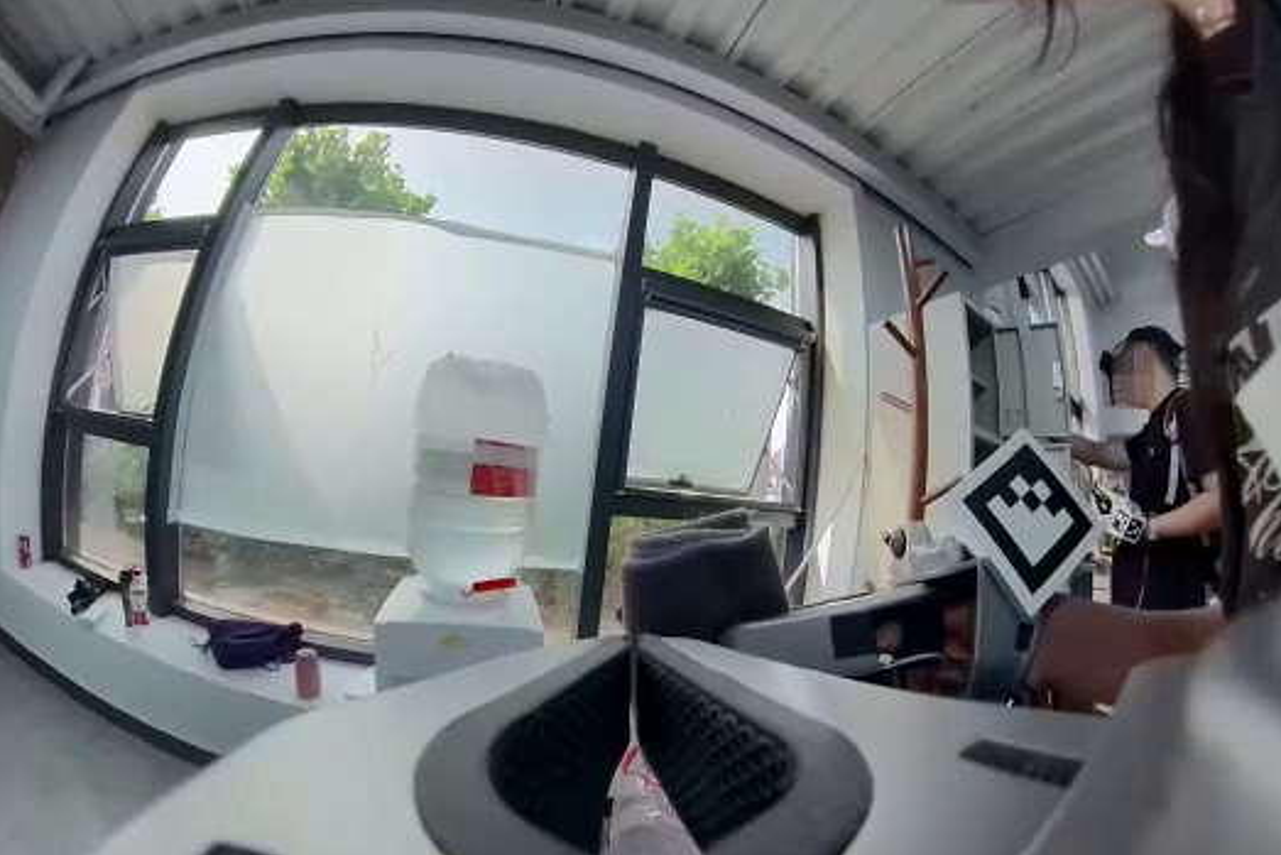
estimated width of the bottle at pixel <478, 410> = 231 mm.
camera depth of the bottle at pixel <478, 410> = 645 mm.
distance camera to the grey cloth at pixel <701, 576> = 174 mm.
